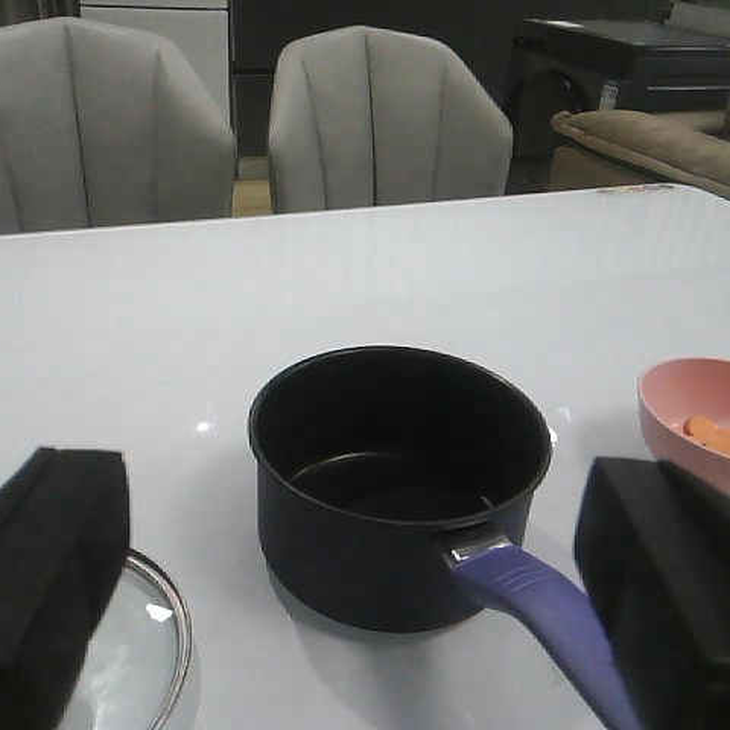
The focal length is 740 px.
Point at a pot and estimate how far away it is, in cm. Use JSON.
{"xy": [405, 457], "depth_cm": 51.2}
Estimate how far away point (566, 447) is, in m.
0.54
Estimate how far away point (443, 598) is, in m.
0.38
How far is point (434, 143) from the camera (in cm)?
144.7
